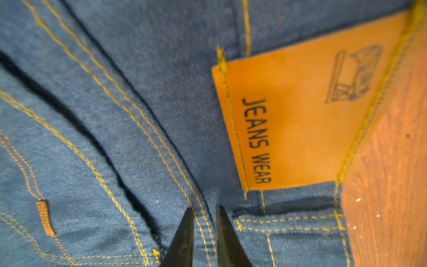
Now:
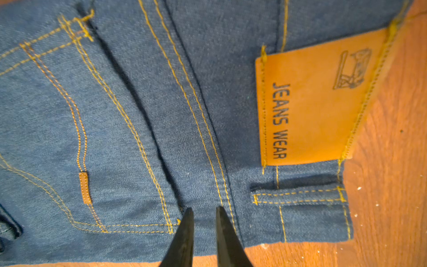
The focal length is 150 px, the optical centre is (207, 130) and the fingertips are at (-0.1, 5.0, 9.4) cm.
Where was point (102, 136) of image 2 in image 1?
[50, 163]
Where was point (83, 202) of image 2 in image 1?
[46, 234]
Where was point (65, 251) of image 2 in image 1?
out of view
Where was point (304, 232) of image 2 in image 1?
[297, 263]
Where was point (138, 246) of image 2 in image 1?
out of view
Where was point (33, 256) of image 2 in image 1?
out of view
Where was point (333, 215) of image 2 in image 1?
[330, 245]
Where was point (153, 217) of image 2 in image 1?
[125, 247]
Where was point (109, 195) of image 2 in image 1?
[73, 225]
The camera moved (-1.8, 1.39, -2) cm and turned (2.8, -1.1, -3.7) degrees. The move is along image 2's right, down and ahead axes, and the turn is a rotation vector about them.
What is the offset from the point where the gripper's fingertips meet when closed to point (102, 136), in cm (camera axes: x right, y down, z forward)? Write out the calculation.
In image 1: (50, 163)
Lens distortion: small
With the camera's turn undone = (50, 163) rotated by (-2.8, 1.1, 3.7) degrees = (52, 160)
Disparity in x = 52 - 102 = -50 px
Pixels from centre = 52 - 207 = -155 px
Depth = (focal length × move right - pixels from centre × move ahead) / disparity = (150 × (-1.8) - (-155) × (-2)) / (-50) = (-270 - 310) / (-50) = -580 / (-50) = 11.6 cm
Right of the camera = (x - centre x) × depth / focal length = (102 - 207) × 11.6 / 150 = -8.1 cm
Down from the camera = (y - centre y) × depth / focal length = (136 - 130) × 11.6 / 150 = 0.5 cm
Offset = (right, down, depth) - fingertips = (-8.1, 0.5, 11.6) - (-0.1, 5.0, 9.4) = (-8.0, -4.5, 2.2) cm
If I closed now, would that point be between the fingertips? no
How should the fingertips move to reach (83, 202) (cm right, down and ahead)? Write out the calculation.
In image 1: (46, 234)
Lens distortion: small
With the camera's turn undone = (46, 234) rotated by (-2.8, 1.1, 3.7) degrees = (40, 232)
Disparity in x = 40 - 83 = -43 px
Pixels from centre = 40 - 207 = -167 px
Depth = (focal length × move right - pixels from centre × move ahead) / disparity = (150 × (-1.8) - (-167) × (-2)) / (-43) = (-270 - 334) / (-43) = -604 / (-43) = 14.0 cm
Right of the camera ≈ -11.6 cm
Down from the camera ≈ 6.3 cm
Offset = (right, down, depth) - fingertips = (-11.6, 6.3, 14.0) - (-0.1, 5.0, 9.4) = (-11.5, 1.3, 4.6) cm
If I closed now, would that point be between the fingertips? no
